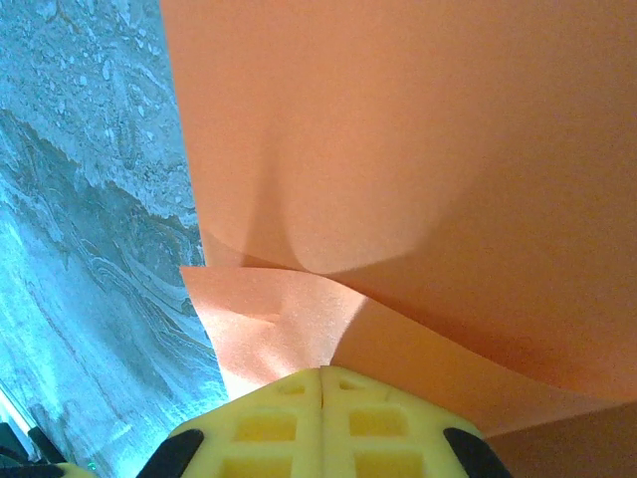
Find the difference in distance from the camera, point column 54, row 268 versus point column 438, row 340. 129 millimetres
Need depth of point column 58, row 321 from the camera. 227 millimetres
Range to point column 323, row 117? 71 millimetres
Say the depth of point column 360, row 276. 77 millimetres
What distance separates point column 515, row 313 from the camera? 61 millimetres
